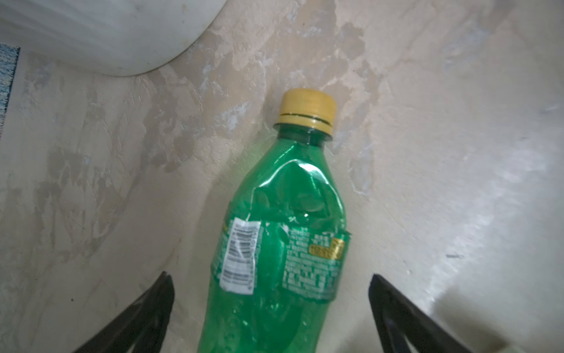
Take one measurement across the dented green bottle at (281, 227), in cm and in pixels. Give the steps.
True size: about 6.2 cm
Opposite edges: (226, 213), (349, 246)
Apparent size = sqrt((349 - 226)^2 + (246 - 213)^2) = 127 px
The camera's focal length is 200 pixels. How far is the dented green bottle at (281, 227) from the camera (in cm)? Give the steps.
Depth = focal length * true size / apparent size = 200 * 6.2 / 127 = 9.8 cm
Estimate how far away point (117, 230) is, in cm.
16.9
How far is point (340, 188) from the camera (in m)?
0.119
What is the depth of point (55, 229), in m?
0.191
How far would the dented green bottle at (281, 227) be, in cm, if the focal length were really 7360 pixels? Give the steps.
Depth = focal length * true size / apparent size = 7360 * 6.2 / 127 = 359.3 cm
